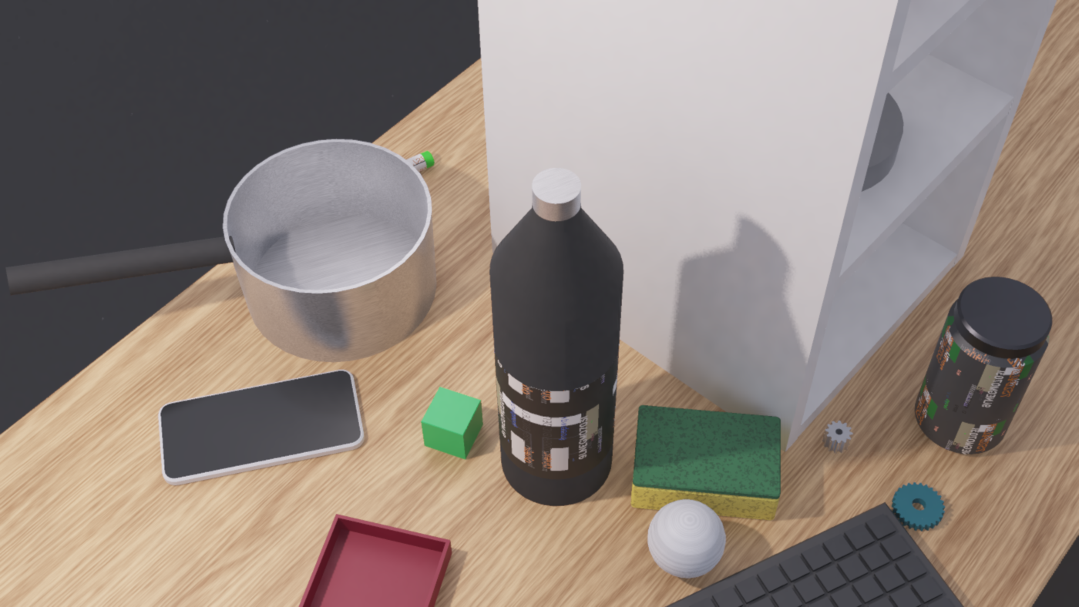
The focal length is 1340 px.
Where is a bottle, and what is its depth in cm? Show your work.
Location: (556, 345)
Edges: (493, 337), (619, 337)
Apparent size = 619 - 493 = 126 px
Real size ≈ 8.4 cm
Depth = focal length * real size / apparent size = 1340 * 8.4 / 126 = 89.3 cm
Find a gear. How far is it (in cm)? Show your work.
Location: (915, 515)
Edges: (893, 496), (942, 516)
Apparent size = sqrt((942 - 893)^2 + (516 - 496)^2) = 53 px
Real size ≈ 3.9 cm
Depth = focal length * real size / apparent size = 1340 * 3.9 / 53 = 98.6 cm
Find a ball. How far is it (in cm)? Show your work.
Location: (686, 538)
Edges: (686, 500), (686, 577)
Apparent size = 577 - 500 = 77 px
Real size ≈ 5.5 cm
Depth = focal length * real size / apparent size = 1340 * 5.5 / 77 = 95.7 cm
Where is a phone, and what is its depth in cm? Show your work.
Location: (259, 427)
Edges: (160, 446), (358, 407)
Apparent size = sqrt((358 - 160)^2 + (446 - 407)^2) = 202 px
Real size ≈ 15.8 cm
Depth = focal length * real size / apparent size = 1340 * 15.8 / 202 = 104.8 cm
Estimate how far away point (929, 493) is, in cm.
102.7
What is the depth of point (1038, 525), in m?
1.016
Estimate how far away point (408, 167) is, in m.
1.130
